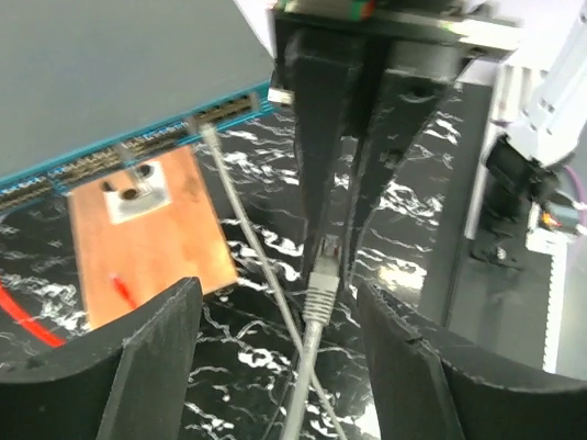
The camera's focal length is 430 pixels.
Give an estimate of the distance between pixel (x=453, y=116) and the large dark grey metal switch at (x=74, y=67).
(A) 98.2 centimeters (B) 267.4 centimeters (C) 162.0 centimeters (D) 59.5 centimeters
D
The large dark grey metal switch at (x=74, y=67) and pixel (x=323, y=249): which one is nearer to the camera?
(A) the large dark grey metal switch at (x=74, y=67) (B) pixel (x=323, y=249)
B
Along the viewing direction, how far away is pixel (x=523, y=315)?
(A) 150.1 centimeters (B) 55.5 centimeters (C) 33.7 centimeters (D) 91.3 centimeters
B
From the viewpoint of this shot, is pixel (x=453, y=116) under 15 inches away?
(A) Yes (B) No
B
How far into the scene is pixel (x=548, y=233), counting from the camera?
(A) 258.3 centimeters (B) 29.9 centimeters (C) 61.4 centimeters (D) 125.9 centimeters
C
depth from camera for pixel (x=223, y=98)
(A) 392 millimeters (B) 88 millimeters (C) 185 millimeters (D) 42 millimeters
A
